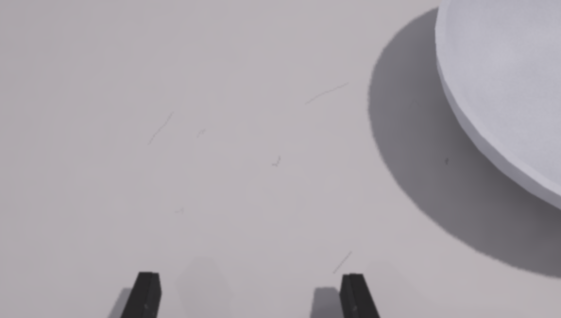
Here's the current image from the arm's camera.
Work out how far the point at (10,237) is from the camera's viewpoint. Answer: 16.7 cm
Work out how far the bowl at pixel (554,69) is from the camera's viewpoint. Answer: 20.2 cm
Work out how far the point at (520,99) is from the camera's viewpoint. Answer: 19.5 cm
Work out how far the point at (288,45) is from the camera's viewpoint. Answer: 21.4 cm
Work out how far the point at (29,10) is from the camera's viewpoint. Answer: 22.4 cm
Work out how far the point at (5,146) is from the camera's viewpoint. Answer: 18.6 cm
